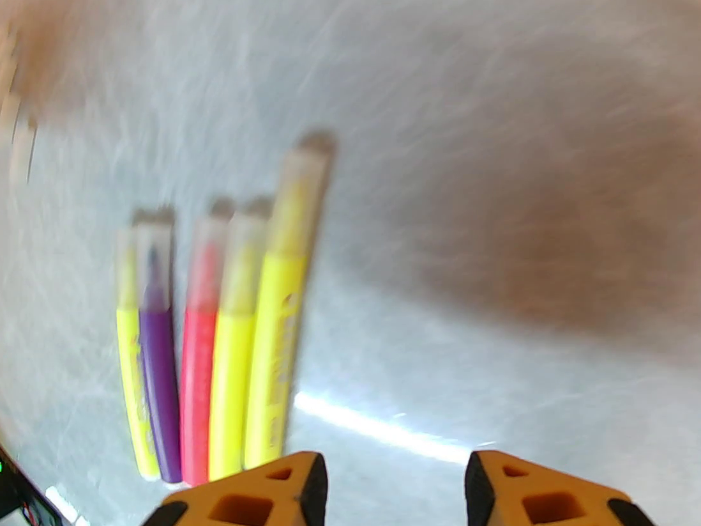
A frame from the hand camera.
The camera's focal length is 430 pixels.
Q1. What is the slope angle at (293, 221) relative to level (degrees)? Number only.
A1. 9

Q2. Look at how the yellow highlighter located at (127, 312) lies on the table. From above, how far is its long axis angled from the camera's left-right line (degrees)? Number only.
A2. 89

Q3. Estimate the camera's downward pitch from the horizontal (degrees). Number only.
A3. 72

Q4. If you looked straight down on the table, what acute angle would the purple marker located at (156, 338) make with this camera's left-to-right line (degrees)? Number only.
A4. 90

